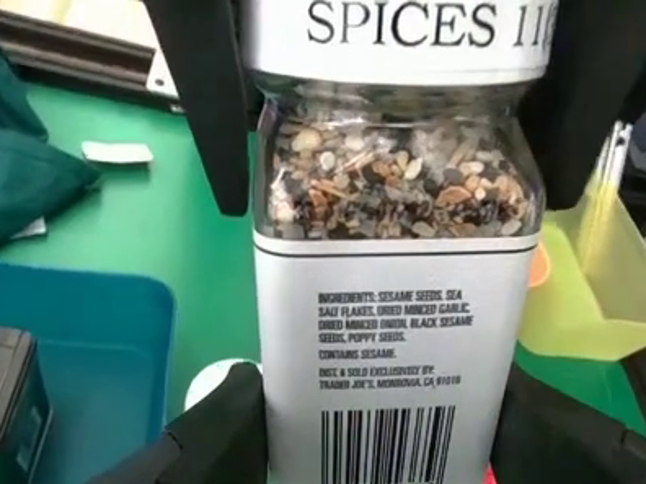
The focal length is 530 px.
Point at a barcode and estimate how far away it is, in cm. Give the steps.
Pixel: (384, 445)
Opposite edges: (322, 451), (448, 447)
Apparent size = √((448 − 322)² + (451 − 447)²) = 126 px
True size ≈ 2.1 cm
Distance = focal length × true size / apparent size = 530 × 2.1 / 126 = 8.8 cm
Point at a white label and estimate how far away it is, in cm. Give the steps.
Pixel: (356, 41)
Opposite edges: (245, 43), (550, 43)
Apparent size = 550 − 245 = 305 px
True size ≈ 3.7 cm
Distance = focal length × true size / apparent size = 530 × 3.7 / 305 = 6.4 cm
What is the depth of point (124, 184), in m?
0.422
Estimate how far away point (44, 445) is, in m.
0.291
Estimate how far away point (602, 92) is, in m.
0.074
